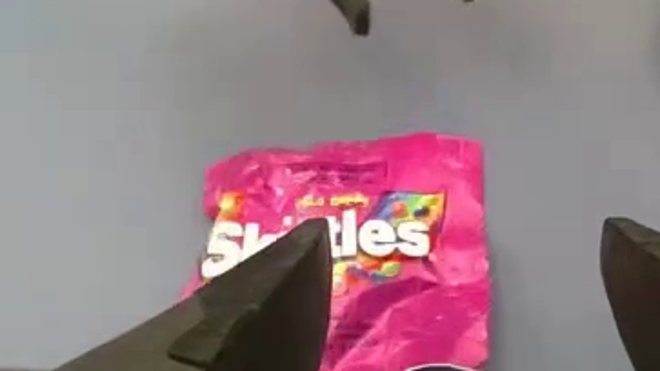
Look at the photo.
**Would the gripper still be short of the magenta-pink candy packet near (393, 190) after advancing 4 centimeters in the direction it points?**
yes

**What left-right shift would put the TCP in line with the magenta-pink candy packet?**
1.5 centimeters to the left

